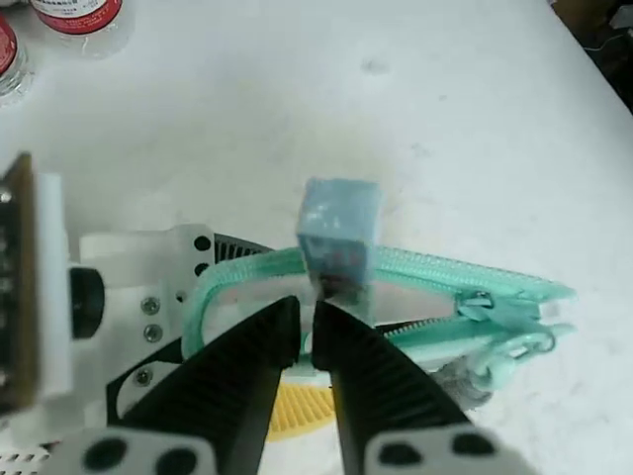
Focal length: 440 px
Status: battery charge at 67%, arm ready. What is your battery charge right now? My battery charge is 67%.
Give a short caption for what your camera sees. Gripper over a teal zippered pouch
From the camera, how far is the point at (610, 360)? Round it. 14 inches
Say the depth of the point at (616, 127). Round it. 17 inches
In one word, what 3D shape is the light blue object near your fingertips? Cuboid
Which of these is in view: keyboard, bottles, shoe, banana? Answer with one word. Bottles
When you look at this photo, can you tell me which of the two, the blue block at (338, 223) or the point at (497, 79), is positioned farther away from the camera that took it? The point at (497, 79)
Estimate depth: the point at (119, 39). Round it. 14 inches
